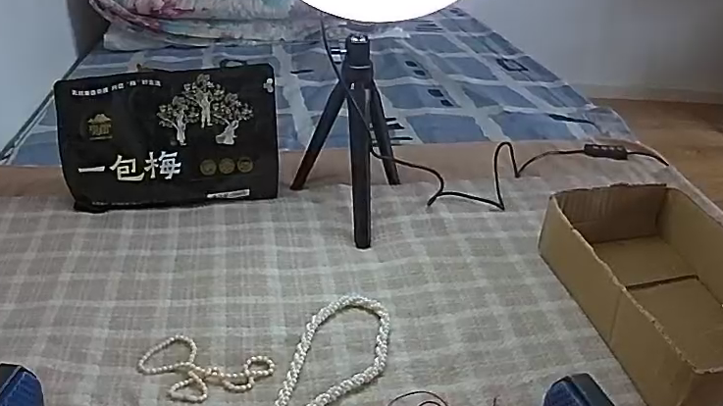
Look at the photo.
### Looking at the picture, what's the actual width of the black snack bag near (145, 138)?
It measures about 14.3 centimetres.

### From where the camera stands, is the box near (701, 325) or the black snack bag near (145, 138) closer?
That's the box.

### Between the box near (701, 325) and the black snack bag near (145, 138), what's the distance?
Close to 57.9 centimetres.

